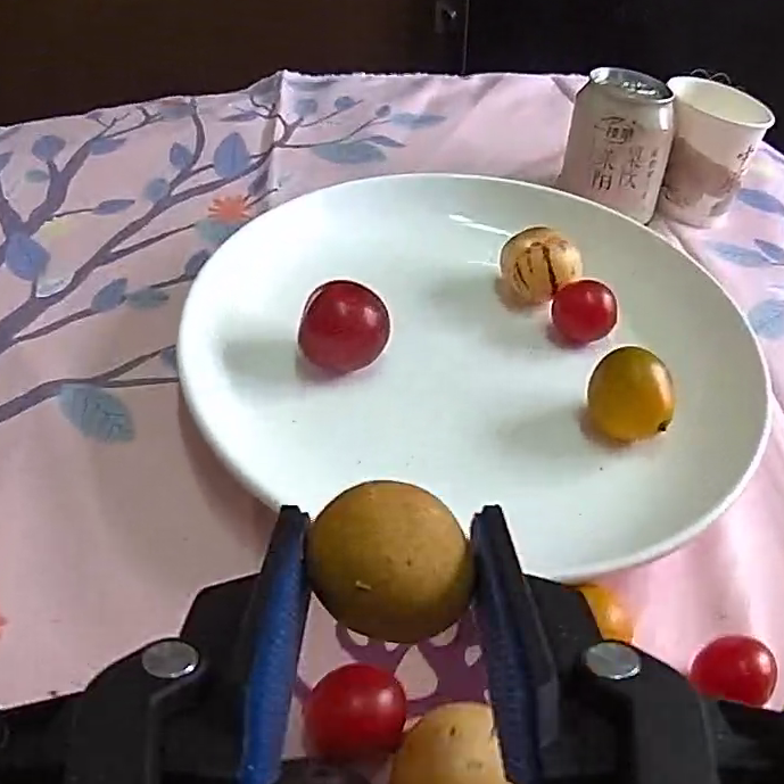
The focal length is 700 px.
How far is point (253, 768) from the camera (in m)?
0.066
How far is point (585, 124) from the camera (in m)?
0.389
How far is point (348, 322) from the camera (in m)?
0.282
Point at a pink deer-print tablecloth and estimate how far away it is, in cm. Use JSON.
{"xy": [23, 337], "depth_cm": 31.3}
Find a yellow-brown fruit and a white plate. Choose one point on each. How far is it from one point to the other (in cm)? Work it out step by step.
Yellow-brown fruit: pixel (390, 561), depth ≈ 10.4 cm
White plate: pixel (728, 428), depth ≈ 26.4 cm
Difference across the image ≈ 14.0 cm
Depth difference = 26.4 − 10.4 = 16.0 cm
Distance = √(difference across the image² + depth difference²) = √(14.0² + 16.0²) = 21.3 cm
